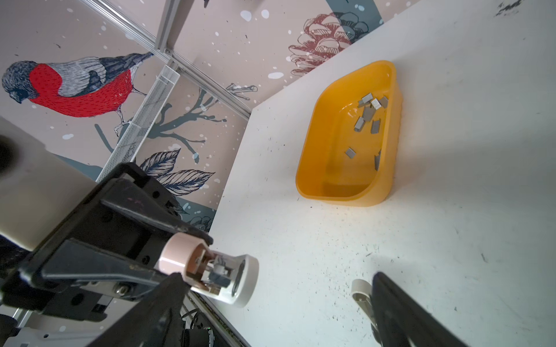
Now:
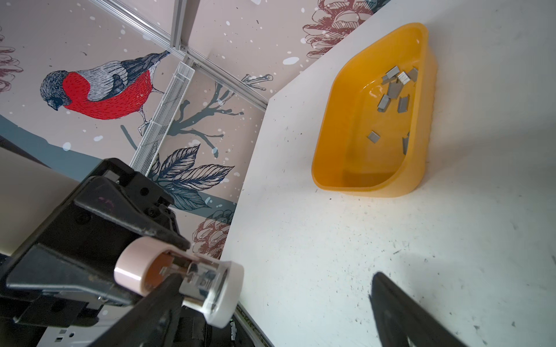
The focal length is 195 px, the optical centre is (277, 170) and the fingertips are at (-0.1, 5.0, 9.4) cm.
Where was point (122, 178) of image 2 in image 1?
[136, 181]
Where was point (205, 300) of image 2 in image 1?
[222, 290]
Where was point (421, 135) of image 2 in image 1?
[389, 154]
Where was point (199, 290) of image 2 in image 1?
[223, 279]
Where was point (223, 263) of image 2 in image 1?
[238, 257]
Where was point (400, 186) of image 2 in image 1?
[373, 197]
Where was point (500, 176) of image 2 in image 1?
[448, 191]
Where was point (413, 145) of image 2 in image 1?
[384, 162]
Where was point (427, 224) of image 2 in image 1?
[393, 230]
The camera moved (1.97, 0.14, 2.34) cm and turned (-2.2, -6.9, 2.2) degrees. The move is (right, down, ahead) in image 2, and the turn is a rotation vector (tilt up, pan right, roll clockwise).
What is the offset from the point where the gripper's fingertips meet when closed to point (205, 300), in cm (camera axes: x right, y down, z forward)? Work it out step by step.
Match in image 1: (222, 290)
Lens distortion: small
Corrected for the turn = (222, 290) rotated by (2.2, 6.9, -2.2) degrees = (252, 279)
Parallax in x = 252 - 205 = 47 px
Pixels from centre = 252 - 277 = -25 px
Depth = (focal length * move right - pixels from centre * move ahead) / parallax = (195 * 1.97 - (-25) * 2.34) / 47 = (384.15 - (-58.5)) / 47 = 442.65 / 47 = 9.4 cm
Right of the camera ~ -3.5 cm
Down from the camera ~ 5.9 cm
Offset = (right, down, depth) - fingertips = (-3.5, 5.9, 9.4) - (-0.1, 5.0, 9.4) = (-3.4, 0.9, 0.0) cm
If I closed now, would that point be between the fingertips? maybe
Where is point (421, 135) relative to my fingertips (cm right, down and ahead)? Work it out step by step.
Match in image 1: (389, 154)
Lens distortion: small
Corrected for the turn = (389, 154) rotated by (2.2, 6.9, -2.2) degrees = (422, 140)
Parallax in y = 140 - 135 = 5 px, too small to triangulate
Depth by eye ~ 23.4 cm
Right of the camera ~ 17.3 cm
Down from the camera ~ -3.9 cm
Offset = (right, down, depth) - fingertips = (17.3, -3.9, 23.4) - (-0.1, 5.0, 9.4) = (17.4, -8.9, 14.0) cm
If I closed now, would that point be between the fingertips? no
